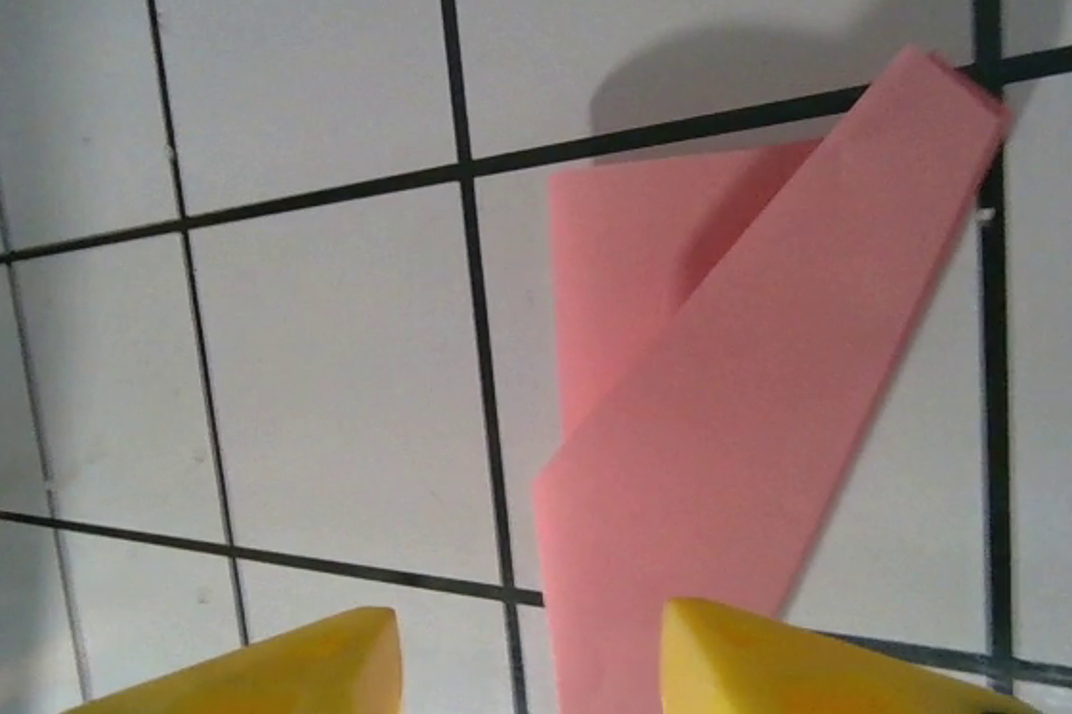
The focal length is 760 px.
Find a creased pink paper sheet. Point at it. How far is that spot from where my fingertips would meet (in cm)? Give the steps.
Where the fingertips would meet: at (526, 645), depth ≈ 9.3 cm
Creased pink paper sheet: at (746, 291), depth ≈ 14.1 cm
Ahead = object depth - fingertip depth = 14.1 - 9.3 = 4.8 cm
Right of the fingertips ≈ 4.2 cm
Down from the fingertips ≈ -4.9 cm
Straight-line distance = √(ahead² + right² + down²) = √(4.8² + 4.2² + (-4.9)²) = 8.0 cm
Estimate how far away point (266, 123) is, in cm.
19.7
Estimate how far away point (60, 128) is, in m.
0.243
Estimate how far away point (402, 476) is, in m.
0.192
